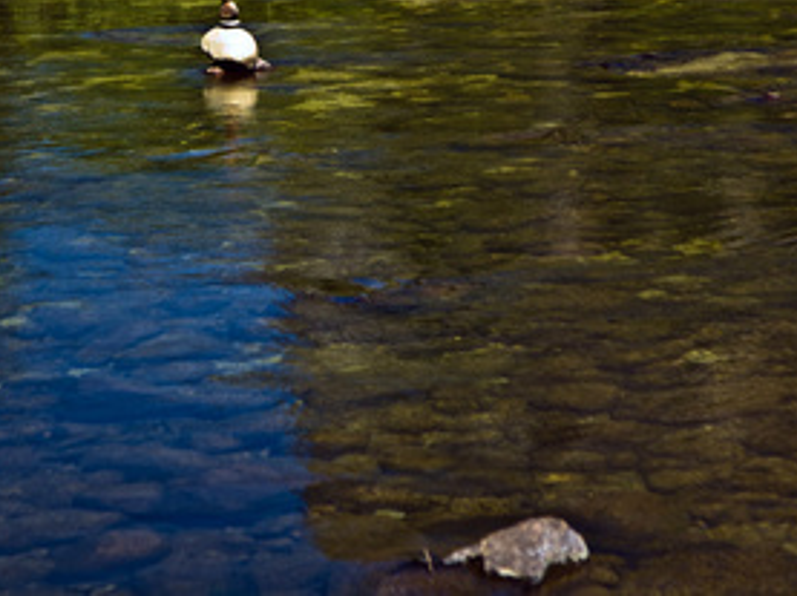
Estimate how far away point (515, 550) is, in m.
3.996
